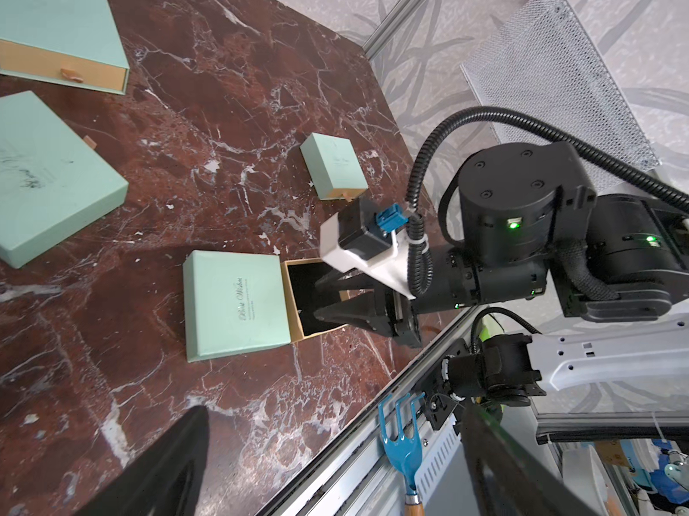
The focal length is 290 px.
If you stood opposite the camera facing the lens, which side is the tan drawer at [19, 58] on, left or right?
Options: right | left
right
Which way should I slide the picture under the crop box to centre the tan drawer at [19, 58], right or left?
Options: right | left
right
